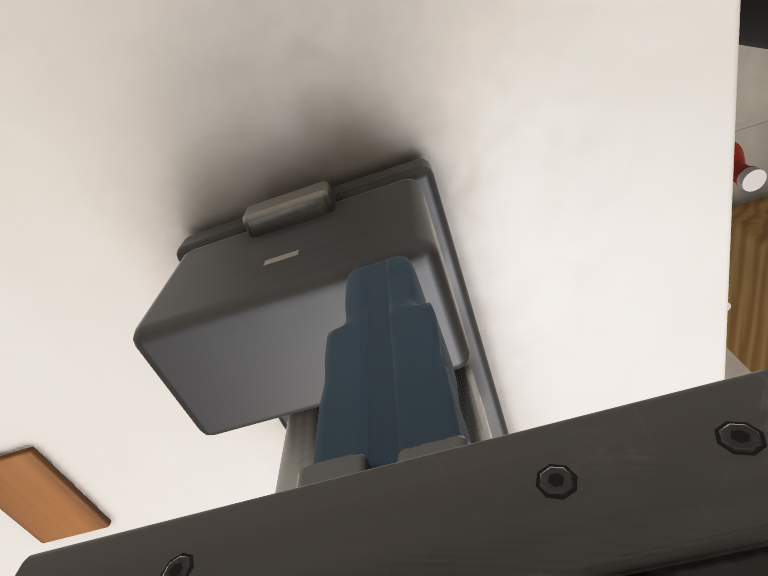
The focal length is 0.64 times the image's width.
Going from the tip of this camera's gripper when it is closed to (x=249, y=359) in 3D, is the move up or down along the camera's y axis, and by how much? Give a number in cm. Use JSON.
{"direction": "down", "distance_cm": 2.6}

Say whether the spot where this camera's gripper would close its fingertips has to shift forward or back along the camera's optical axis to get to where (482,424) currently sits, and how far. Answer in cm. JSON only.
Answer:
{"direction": "forward", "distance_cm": 8.2}

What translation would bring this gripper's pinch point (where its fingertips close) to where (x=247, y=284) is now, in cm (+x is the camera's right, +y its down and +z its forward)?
(-5.0, -0.1, 2.4)

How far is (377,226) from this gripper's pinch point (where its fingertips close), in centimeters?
3.7

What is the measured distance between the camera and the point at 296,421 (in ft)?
0.916

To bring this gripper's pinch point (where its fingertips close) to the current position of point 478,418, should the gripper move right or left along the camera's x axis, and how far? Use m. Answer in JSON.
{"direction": "right", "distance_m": 0.045}

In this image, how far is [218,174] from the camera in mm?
241

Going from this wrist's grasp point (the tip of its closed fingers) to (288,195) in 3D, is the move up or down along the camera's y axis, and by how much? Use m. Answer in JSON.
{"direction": "up", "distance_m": 0.040}

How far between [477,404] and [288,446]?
0.337 ft

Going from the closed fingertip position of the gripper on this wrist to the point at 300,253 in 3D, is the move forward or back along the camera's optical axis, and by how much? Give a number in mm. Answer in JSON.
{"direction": "forward", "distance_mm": 31}

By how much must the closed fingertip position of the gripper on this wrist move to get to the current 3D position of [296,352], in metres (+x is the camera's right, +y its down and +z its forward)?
(-0.033, 0.023, 0.026)

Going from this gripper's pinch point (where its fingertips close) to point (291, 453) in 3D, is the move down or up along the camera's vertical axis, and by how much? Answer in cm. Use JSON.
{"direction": "down", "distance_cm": 8.7}

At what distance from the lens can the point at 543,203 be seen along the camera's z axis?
255 mm

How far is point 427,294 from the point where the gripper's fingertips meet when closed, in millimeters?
21

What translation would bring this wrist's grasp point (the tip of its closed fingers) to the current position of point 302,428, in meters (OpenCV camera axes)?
(-0.046, 0.077, 0.119)

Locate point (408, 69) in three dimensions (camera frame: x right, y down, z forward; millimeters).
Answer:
(11, -97, 219)

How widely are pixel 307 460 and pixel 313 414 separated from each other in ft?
0.104

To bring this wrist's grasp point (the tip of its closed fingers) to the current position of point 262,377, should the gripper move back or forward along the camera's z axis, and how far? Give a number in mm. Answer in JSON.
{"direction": "forward", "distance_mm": 32}

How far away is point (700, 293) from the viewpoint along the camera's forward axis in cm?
28.7
